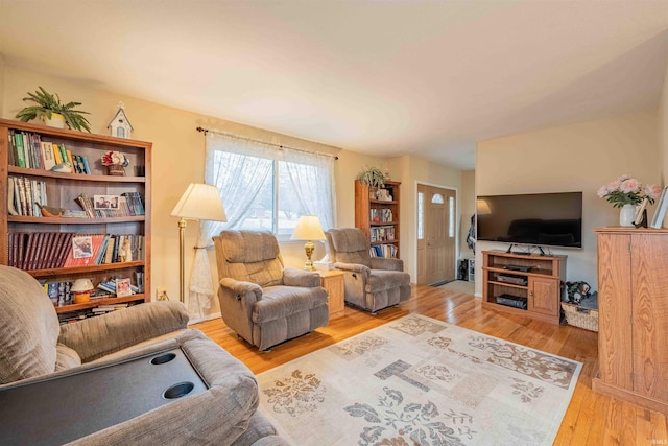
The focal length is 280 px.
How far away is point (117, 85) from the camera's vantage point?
94.9 inches

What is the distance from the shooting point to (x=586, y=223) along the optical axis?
325 cm

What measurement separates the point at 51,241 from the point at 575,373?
13.4 feet

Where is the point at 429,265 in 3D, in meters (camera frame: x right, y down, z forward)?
(1.81, 0.81, 5.24)

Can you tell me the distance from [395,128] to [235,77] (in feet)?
6.60

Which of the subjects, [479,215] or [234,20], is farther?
[479,215]

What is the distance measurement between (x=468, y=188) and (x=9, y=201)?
665 cm

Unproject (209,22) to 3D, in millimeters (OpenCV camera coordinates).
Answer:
(-743, -1194, 1645)

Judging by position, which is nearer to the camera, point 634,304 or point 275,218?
point 634,304

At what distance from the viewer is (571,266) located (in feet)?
11.0

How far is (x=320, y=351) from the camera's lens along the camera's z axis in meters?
2.39

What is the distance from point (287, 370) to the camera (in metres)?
2.09

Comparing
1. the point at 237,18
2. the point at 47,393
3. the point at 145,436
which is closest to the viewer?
the point at 145,436

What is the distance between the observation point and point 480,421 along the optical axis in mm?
1586

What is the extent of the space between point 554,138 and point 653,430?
10.3 feet

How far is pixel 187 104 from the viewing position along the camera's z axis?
2.81 meters

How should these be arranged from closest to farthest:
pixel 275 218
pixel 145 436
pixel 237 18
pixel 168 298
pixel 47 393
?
pixel 145 436, pixel 47 393, pixel 237 18, pixel 168 298, pixel 275 218

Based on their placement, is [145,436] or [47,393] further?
[47,393]

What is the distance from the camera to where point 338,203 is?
171 inches

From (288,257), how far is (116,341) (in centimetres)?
233

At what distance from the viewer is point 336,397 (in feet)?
5.85

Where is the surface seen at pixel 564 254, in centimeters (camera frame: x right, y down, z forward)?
(283, 39, 340)

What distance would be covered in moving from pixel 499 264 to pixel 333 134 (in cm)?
287
